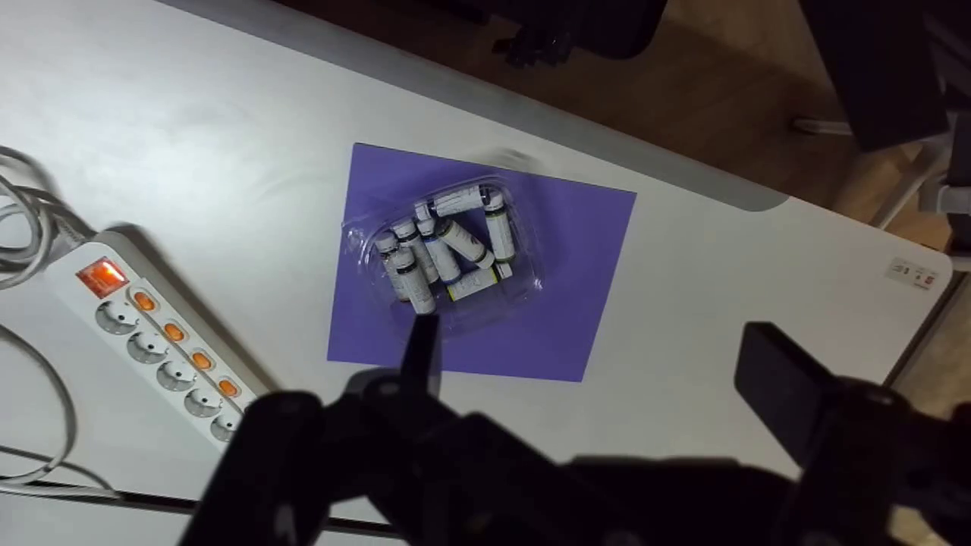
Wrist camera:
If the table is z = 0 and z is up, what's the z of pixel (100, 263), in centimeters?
3.6 centimetres

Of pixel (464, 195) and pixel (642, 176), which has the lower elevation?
pixel (642, 176)

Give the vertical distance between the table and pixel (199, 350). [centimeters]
3.4 centimetres

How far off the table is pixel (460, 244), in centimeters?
3.0 centimetres

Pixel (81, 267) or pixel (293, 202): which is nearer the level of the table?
pixel (293, 202)

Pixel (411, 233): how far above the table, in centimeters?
2.3 centimetres

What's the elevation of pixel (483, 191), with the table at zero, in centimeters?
2.0 centimetres

